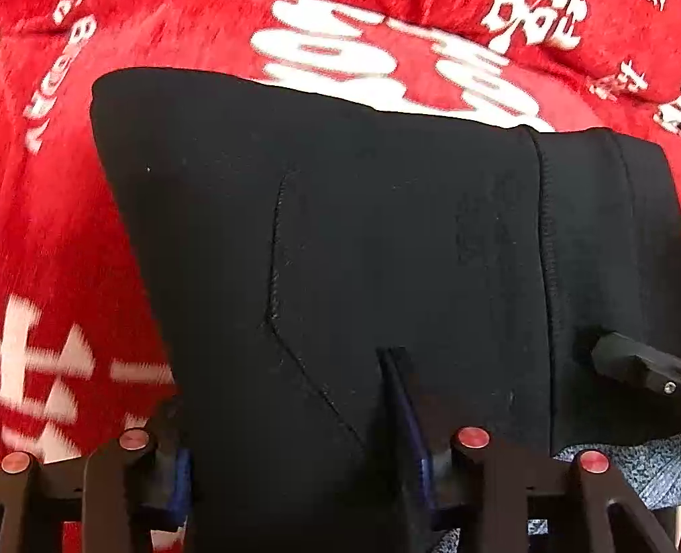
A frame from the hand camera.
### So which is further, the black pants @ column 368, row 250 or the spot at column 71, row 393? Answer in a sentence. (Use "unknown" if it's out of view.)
Of the pair the black pants @ column 368, row 250 and the spot at column 71, row 393, the one farther out is the spot at column 71, row 393.

